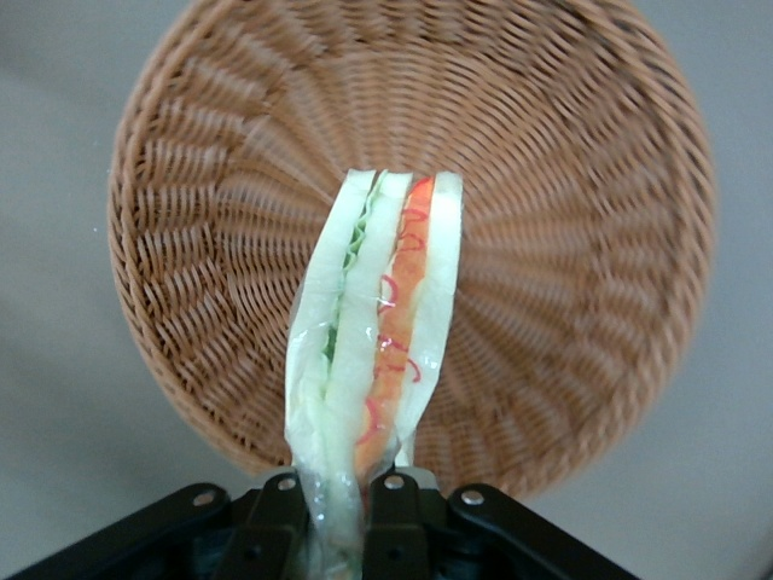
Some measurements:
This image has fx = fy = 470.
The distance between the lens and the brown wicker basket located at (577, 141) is 245 mm.
